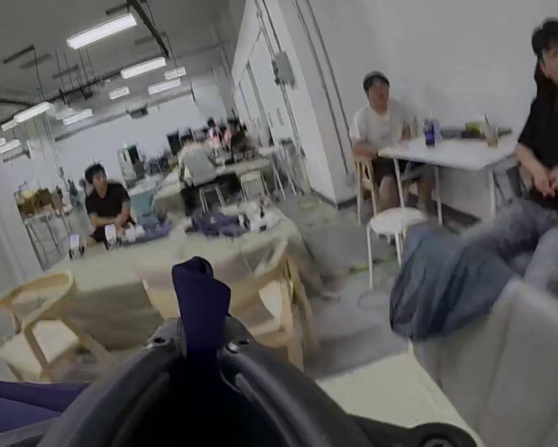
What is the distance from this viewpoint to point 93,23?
20.676 ft

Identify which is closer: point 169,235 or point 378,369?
point 378,369

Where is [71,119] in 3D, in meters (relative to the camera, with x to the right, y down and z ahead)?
(-5.121, -2.559, 6.494)

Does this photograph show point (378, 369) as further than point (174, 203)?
No

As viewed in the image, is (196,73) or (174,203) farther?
(196,73)

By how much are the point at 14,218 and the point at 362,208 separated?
3750 millimetres

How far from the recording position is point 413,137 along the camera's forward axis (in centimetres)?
260.7

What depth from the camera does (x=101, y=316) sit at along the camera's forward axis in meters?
1.713

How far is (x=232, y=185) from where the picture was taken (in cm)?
496.1

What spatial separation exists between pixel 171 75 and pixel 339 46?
5.132 meters

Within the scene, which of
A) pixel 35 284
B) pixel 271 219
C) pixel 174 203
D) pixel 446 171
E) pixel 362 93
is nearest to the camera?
pixel 35 284

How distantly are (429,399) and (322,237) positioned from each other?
7.720 ft

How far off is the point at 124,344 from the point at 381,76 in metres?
2.733

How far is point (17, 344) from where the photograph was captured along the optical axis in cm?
120.9

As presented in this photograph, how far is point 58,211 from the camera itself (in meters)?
5.454

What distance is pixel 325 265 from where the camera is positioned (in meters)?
2.457

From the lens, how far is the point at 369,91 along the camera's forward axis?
2.438 metres

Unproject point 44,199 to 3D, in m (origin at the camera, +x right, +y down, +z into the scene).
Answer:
(-4.754, -0.379, 5.329)

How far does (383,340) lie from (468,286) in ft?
3.827

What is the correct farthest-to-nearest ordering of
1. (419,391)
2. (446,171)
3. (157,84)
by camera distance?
(157,84) → (446,171) → (419,391)

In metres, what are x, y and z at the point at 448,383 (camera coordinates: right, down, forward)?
(0.398, 0.362, 0.622)

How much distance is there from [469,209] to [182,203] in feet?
13.029

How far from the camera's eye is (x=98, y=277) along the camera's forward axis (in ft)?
6.047
